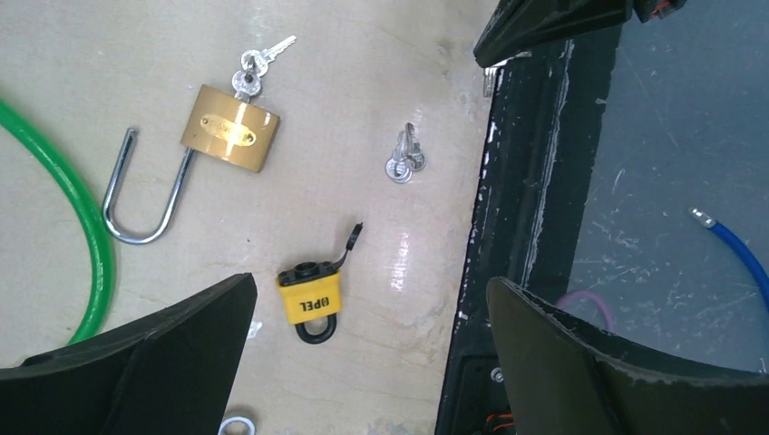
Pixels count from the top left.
From the end effector fingertips to the small yellow padlock at (x=308, y=283) it is 6 inches.
From the end effector fingertips to the brass padlock at (x=230, y=129) it is 7 inches.
From the end effector fingertips to the small silver key at (x=255, y=59) it is 9 inches.
